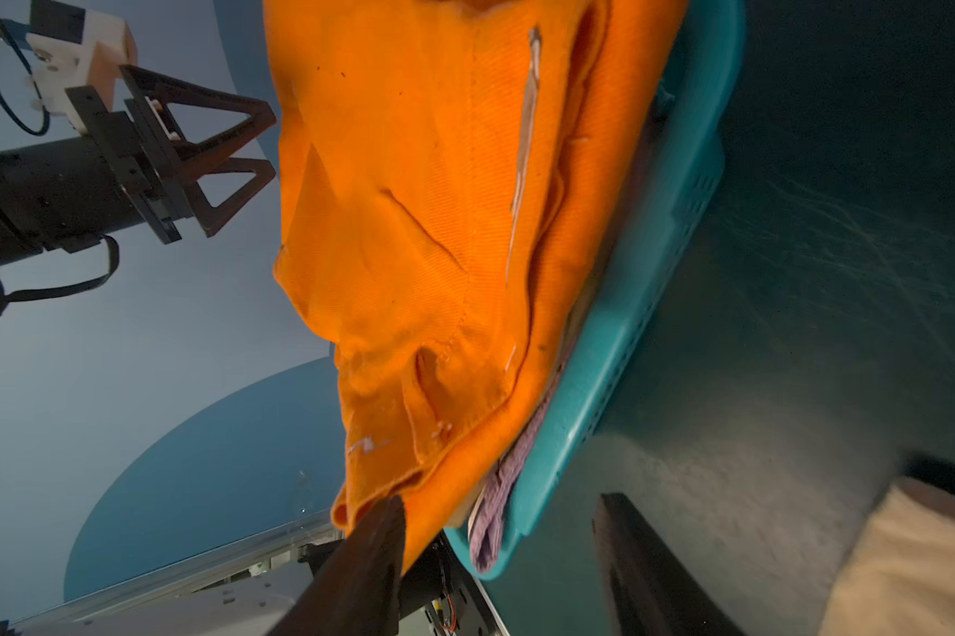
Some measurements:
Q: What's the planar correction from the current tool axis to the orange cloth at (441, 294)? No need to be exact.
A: 3cm left; 2cm up
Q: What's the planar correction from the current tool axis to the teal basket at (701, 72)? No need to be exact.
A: 5cm right; 10cm up
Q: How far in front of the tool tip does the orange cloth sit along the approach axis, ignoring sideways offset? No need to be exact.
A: 10cm
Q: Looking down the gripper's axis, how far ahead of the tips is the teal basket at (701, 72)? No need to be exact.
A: 5cm
